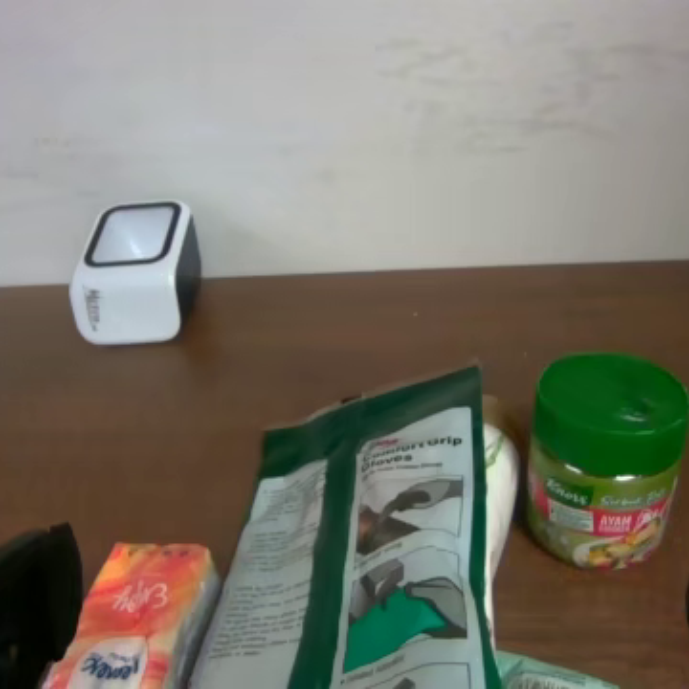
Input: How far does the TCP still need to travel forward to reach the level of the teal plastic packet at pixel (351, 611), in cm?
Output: 10.3
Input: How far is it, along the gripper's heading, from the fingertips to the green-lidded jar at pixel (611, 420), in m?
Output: 0.154
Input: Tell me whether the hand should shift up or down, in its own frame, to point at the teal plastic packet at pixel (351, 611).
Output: down
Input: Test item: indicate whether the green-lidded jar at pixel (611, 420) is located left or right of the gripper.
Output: right
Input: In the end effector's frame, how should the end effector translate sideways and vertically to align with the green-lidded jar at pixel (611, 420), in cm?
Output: right by 10.1, then down by 6.7
